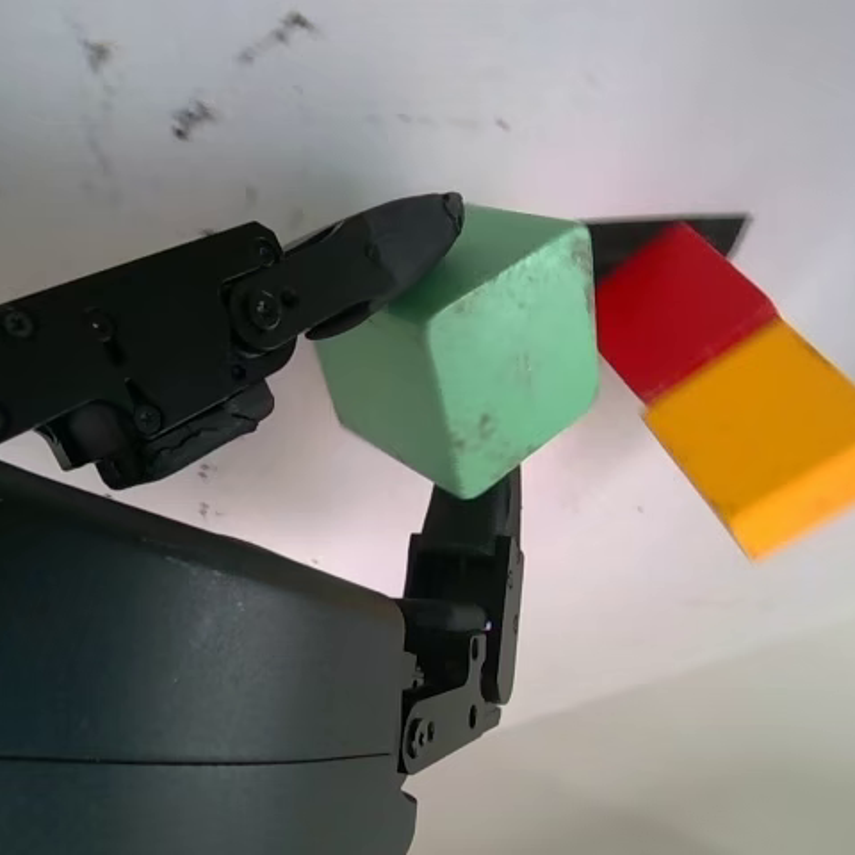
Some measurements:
Does the yellow block near (781,444) measure less than 2 cm from side to side?
(A) Yes
(B) No

B

Compute the depth of the yellow block near (781,444) in camera coordinates.
(A) 8.2 cm
(B) 12.5 cm
(C) 5.4 cm
(D) 19.0 cm

D

